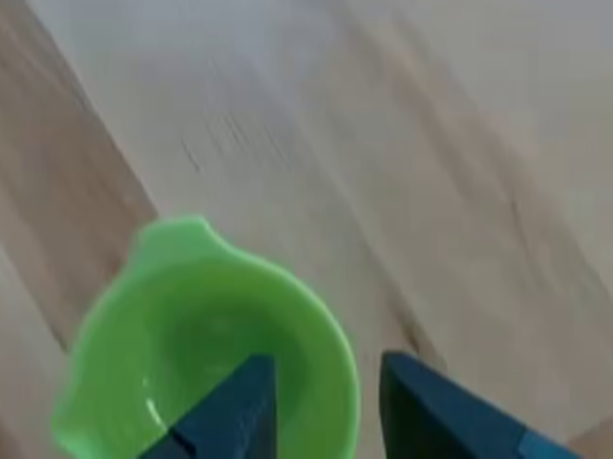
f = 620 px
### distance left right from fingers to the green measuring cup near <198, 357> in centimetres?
left: 3.1

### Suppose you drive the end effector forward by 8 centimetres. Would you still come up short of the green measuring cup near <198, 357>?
Nope.

